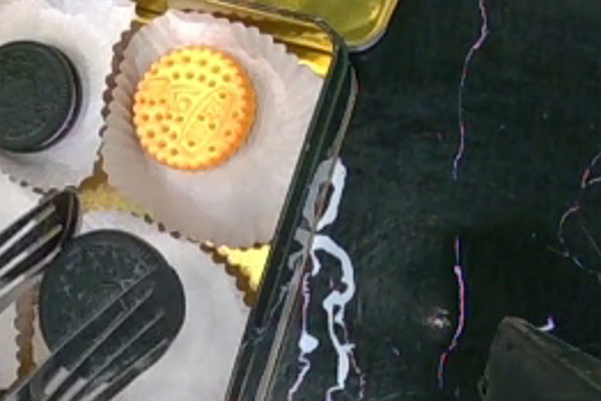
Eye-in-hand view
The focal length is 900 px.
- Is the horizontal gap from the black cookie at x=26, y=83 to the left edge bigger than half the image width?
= no
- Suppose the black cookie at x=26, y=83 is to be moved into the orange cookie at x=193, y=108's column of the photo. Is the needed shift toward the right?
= yes
